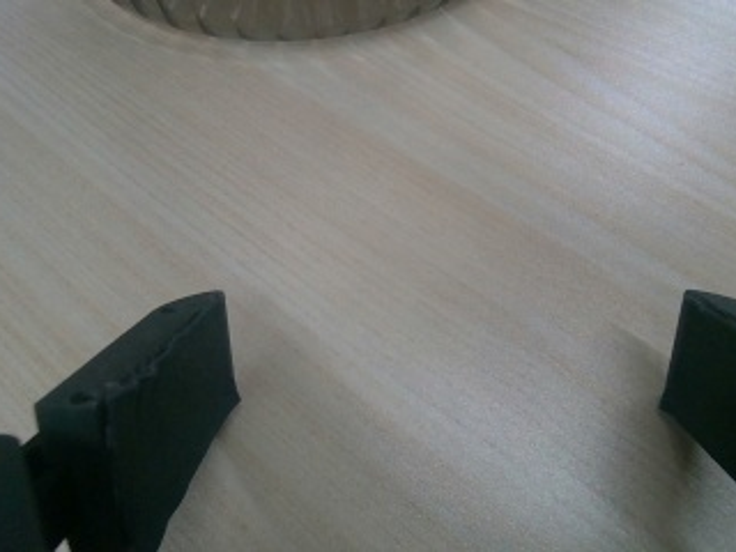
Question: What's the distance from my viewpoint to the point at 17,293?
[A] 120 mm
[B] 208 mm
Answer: A

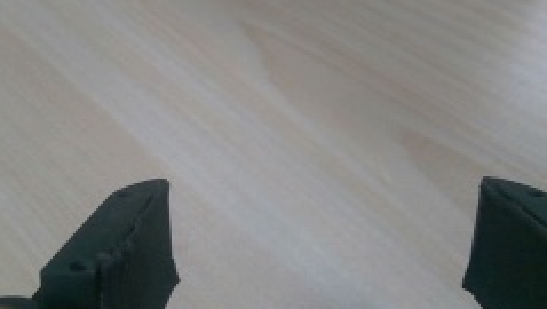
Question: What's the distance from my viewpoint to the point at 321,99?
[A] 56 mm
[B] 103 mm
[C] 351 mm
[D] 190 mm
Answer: D

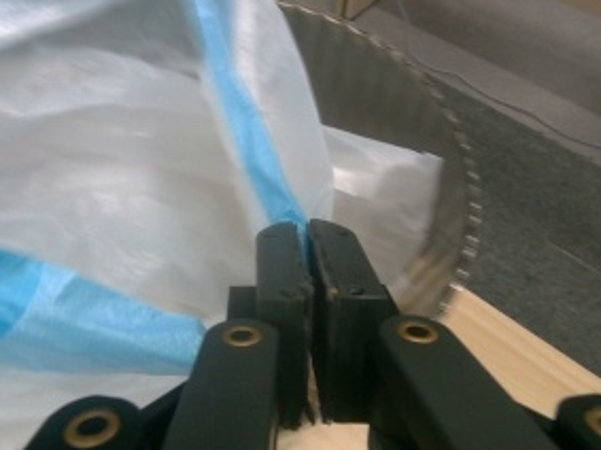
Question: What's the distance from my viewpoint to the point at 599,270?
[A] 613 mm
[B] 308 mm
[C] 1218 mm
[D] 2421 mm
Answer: C

